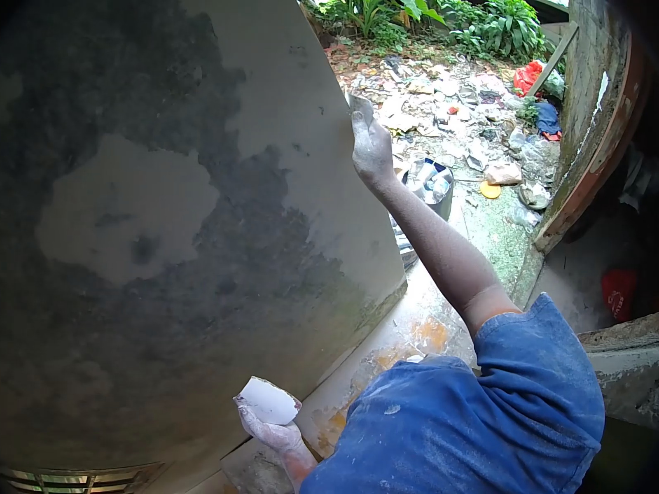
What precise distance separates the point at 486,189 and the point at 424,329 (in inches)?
42.51

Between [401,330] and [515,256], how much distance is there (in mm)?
889

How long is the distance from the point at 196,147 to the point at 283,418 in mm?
408

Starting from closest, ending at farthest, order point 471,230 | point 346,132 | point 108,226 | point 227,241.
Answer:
1. point 108,226
2. point 227,241
3. point 346,132
4. point 471,230

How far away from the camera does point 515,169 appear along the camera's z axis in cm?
144.9

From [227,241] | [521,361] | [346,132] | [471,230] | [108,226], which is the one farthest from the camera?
[471,230]

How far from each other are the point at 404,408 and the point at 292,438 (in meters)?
0.205

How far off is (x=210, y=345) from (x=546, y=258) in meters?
1.831

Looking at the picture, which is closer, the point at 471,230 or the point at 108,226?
the point at 108,226

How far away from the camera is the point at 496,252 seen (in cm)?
135.9

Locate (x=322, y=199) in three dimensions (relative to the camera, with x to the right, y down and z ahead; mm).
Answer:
(-12, -83, 438)

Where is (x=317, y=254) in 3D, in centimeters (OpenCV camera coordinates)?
(-2.5, 1.5, 52.8)

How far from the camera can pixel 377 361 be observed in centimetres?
136.4

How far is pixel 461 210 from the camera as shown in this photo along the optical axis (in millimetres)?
1543

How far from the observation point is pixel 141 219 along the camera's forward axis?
0.223 m

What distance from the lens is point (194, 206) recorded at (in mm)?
270

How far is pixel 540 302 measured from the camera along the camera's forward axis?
201 mm

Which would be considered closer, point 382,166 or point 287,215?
point 382,166

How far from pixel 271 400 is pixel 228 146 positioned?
0.370m

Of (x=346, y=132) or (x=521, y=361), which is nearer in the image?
(x=521, y=361)

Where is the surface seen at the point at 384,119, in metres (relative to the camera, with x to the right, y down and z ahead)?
(0.508, -1.151, 2.034)

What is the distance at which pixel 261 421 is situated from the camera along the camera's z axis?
1.051ft

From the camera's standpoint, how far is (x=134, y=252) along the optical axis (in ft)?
0.767
